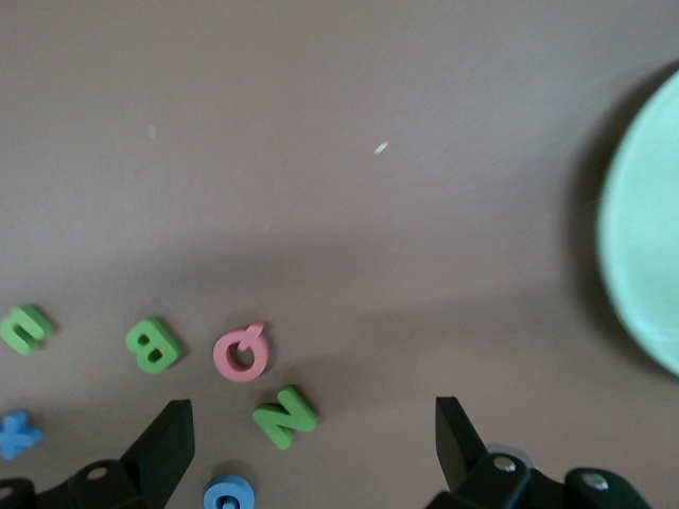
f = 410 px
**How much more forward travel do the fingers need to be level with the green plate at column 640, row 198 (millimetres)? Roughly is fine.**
72

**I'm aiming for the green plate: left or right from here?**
right

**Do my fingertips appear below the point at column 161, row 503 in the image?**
no

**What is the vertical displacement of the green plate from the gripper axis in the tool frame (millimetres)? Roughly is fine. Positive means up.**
84

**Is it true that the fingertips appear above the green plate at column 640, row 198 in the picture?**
no

